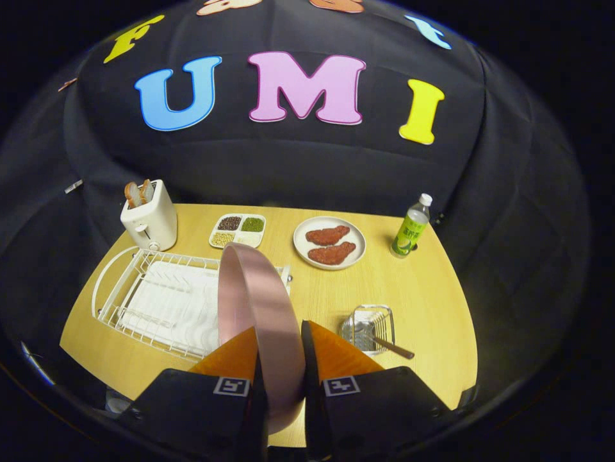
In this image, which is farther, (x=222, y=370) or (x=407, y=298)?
(x=407, y=298)

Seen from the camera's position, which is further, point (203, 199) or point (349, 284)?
point (203, 199)

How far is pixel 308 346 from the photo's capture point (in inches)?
3.98

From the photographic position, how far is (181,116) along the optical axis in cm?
50.7

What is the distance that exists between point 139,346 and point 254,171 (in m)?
0.70

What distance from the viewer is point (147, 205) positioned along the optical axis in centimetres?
43.6

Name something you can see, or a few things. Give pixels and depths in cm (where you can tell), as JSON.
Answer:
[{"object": "white wire dish rack", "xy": [155, 301]}, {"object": "spoon", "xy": [389, 346], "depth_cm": 26.3}, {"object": "pink plate", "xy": [258, 301], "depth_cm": 10.0}, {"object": "white toaster", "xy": [150, 218], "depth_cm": 43.0}, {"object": "green-labelled bottle", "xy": [410, 228], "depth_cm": 48.9}, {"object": "white plate", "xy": [329, 242], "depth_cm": 57.1}]

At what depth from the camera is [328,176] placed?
0.73 m

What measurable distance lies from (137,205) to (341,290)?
60.2 cm

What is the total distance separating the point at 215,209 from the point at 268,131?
361 millimetres

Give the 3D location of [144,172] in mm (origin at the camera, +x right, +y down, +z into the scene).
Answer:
(-658, -286, 639)

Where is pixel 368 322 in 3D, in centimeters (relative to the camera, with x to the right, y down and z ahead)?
(12.8, 20.9, 37.7)

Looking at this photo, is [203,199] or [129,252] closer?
[129,252]

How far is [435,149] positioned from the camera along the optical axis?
65.6cm

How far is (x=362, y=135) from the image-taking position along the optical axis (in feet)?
2.06

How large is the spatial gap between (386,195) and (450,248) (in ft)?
1.65

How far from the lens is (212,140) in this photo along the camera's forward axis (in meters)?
0.60

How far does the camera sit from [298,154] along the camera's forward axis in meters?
0.67
